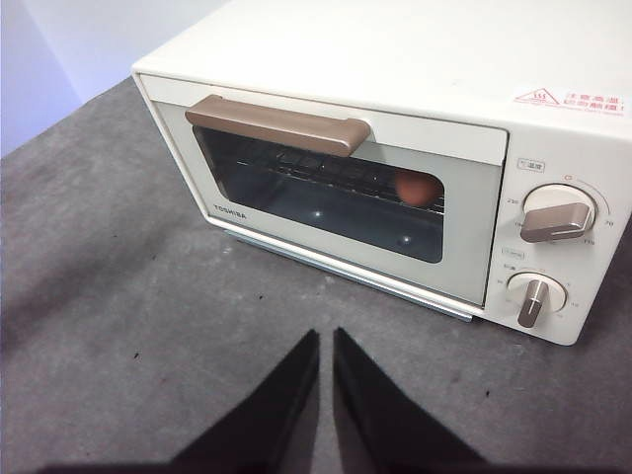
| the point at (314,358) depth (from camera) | 10.2 cm |
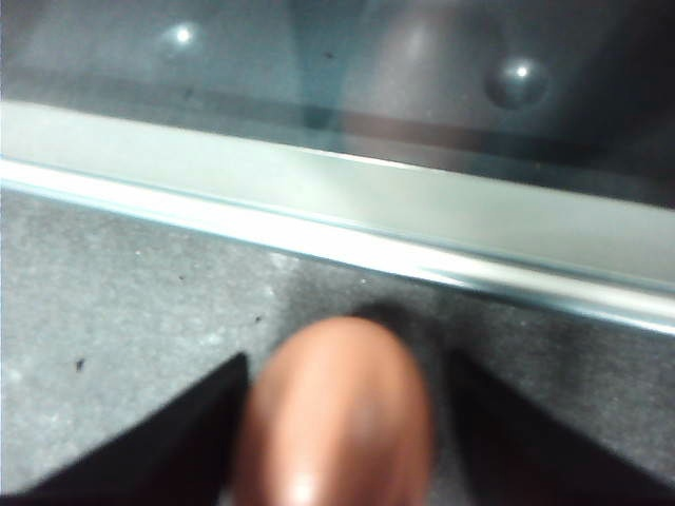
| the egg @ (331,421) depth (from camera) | 8.4 cm |
